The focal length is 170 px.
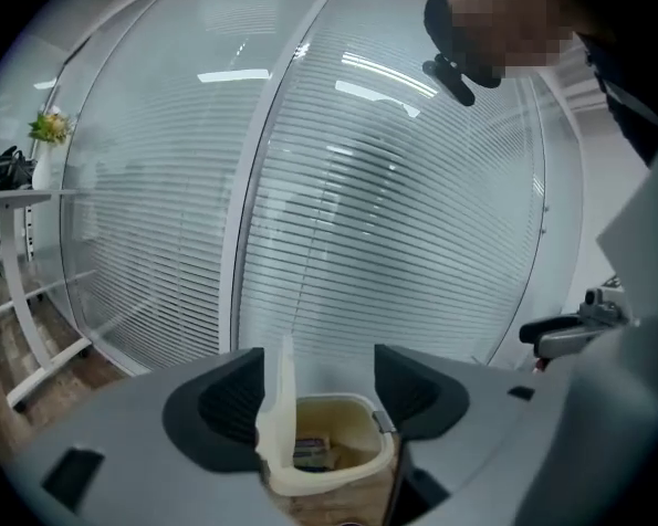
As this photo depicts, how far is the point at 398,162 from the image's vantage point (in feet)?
1.102

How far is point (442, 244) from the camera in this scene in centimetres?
39.3

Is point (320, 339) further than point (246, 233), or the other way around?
point (320, 339)

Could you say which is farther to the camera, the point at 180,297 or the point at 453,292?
the point at 453,292

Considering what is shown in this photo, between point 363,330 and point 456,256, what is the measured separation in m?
0.329

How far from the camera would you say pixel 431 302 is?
430 mm

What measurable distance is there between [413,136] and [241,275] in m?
0.516

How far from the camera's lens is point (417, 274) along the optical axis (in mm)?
404

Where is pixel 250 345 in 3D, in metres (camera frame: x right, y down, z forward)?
(-0.208, 0.220, 0.389)

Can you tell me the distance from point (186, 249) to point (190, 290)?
0.101m

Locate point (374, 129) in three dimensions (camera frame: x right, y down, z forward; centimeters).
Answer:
(10.3, -29.7, 31.3)

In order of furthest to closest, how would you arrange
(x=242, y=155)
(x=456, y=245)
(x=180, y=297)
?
(x=456, y=245), (x=180, y=297), (x=242, y=155)

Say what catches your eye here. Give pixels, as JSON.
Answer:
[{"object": "bin", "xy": [348, 467]}]

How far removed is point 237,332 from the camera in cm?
37.2

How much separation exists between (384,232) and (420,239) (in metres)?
0.102

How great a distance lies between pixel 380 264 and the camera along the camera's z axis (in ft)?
1.268

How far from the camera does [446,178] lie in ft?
1.156

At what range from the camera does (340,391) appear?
46.7 centimetres
